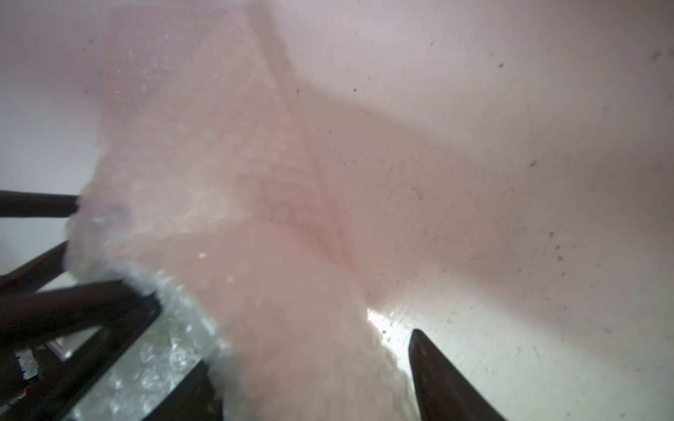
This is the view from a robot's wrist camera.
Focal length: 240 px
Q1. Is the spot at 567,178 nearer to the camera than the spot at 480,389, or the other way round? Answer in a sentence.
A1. It's the spot at 567,178.

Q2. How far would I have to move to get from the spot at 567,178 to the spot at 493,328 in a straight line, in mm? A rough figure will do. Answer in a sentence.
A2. It's about 80 mm.

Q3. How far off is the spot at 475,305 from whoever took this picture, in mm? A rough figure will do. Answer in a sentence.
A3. It's roughly 130 mm from the lens.

